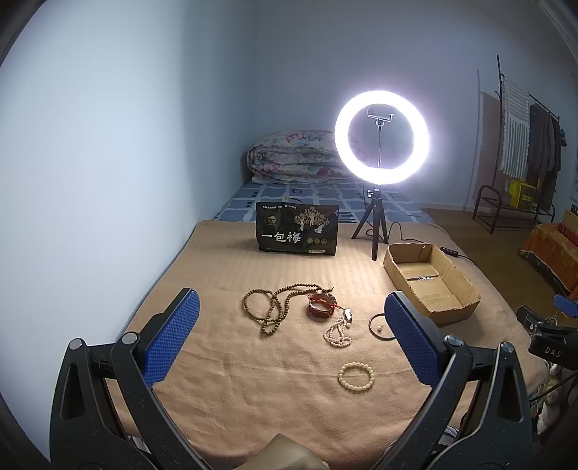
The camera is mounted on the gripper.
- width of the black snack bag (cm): 14.3
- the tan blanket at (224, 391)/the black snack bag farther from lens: black snack bag
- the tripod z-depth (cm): 53.9
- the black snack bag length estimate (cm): 23.4
